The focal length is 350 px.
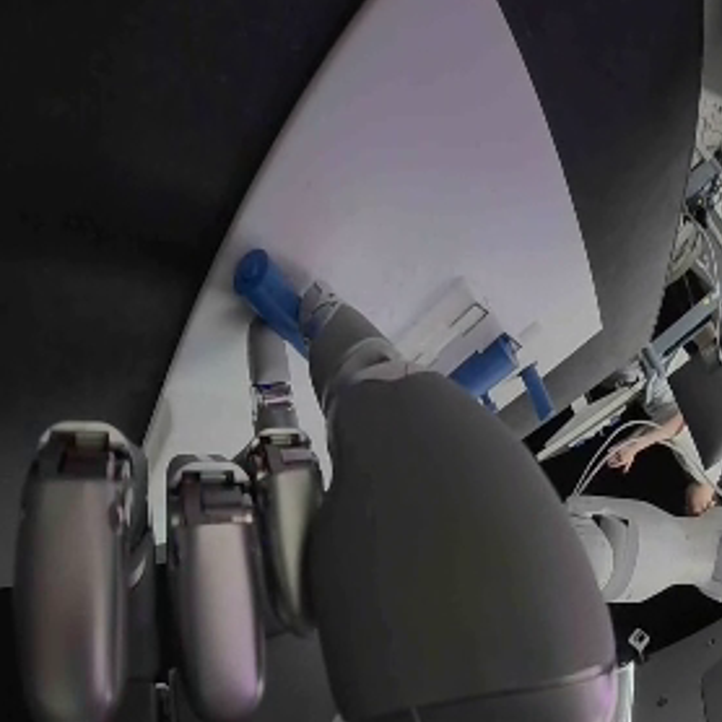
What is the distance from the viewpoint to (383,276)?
0.150 metres

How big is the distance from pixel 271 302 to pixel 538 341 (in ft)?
0.834

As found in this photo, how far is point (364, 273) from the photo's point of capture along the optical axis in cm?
14.4

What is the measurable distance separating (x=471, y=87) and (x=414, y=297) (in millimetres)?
85

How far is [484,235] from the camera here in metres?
0.158

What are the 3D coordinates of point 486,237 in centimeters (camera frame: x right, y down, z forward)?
(6.0, -4.8, 16.0)

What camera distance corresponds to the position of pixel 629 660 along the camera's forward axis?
200.1 cm

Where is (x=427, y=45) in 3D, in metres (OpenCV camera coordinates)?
(0.019, -0.072, 0.086)

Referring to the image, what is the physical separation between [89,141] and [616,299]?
1.368 feet

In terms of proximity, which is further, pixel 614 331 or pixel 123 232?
pixel 614 331

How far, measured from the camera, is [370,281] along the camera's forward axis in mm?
149

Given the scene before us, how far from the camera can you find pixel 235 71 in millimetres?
75

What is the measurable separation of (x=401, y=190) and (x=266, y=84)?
0.183 ft

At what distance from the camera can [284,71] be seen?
0.264ft

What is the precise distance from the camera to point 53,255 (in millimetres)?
81

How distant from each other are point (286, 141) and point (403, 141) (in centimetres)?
3.8

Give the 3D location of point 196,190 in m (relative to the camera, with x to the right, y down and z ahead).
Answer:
(-0.048, -0.041, 0.093)

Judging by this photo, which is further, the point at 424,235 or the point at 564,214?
the point at 564,214

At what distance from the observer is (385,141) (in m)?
0.104

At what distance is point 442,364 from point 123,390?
17.2 cm

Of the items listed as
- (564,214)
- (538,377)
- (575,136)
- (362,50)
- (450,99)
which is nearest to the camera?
(362,50)

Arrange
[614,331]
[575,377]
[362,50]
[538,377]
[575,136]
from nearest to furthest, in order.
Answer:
[362,50]
[575,136]
[538,377]
[614,331]
[575,377]

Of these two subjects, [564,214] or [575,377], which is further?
[575,377]
